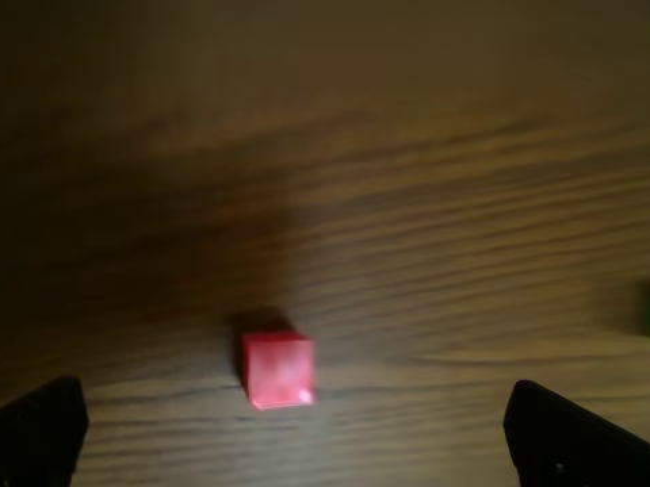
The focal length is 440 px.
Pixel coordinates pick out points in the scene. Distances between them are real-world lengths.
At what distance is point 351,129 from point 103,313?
0.463 ft

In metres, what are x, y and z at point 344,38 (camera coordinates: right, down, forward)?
(0.009, -0.102, 0.219)

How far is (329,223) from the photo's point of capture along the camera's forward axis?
0.209 meters

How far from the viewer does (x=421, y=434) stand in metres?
0.213

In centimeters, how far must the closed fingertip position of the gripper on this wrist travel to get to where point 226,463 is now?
11.3

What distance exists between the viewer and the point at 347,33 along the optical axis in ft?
0.720

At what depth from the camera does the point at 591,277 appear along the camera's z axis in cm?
25.0

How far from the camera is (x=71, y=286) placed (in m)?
0.174

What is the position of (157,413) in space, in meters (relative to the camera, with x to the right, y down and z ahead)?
(-0.071, 0.072, 0.181)

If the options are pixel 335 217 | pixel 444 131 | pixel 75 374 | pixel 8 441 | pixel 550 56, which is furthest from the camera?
pixel 550 56

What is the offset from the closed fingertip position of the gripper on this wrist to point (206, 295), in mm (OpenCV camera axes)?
(-45, -13, 94)

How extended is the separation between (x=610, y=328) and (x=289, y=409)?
18.2 cm

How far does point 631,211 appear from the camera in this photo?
0.262 m

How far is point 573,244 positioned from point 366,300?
124 millimetres

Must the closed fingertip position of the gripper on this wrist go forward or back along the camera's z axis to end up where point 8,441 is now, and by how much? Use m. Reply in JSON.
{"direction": "back", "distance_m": 0.025}

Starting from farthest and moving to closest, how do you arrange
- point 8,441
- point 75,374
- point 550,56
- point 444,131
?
point 550,56 → point 444,131 → point 75,374 → point 8,441

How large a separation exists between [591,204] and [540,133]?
49 millimetres

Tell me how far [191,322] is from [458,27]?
204 millimetres

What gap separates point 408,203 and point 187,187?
107 mm

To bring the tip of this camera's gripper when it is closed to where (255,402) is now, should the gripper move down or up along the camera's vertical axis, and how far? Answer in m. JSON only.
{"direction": "down", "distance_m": 0.026}

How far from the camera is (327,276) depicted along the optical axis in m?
0.207

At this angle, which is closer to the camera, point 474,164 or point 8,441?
point 8,441

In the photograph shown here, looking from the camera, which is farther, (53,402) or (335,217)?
(335,217)

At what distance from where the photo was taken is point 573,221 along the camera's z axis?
9.83 inches

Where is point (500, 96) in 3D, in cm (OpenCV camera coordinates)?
(9.3, -7.9, 24.2)

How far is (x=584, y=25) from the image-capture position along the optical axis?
0.861ft

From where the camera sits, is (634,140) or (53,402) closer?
(53,402)
